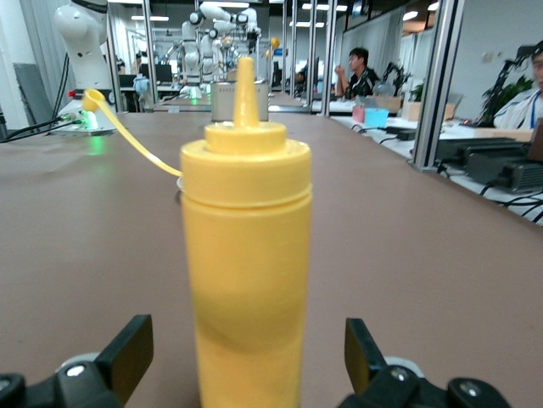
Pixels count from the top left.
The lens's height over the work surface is 19.3cm.
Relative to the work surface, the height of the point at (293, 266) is 11.6cm.
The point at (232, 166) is 16.2cm above the work surface.
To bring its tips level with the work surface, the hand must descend 7.8cm.
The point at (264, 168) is 16.2cm above the work surface.
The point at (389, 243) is 0.0cm above the work surface.
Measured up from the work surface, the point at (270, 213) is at 14.4cm.
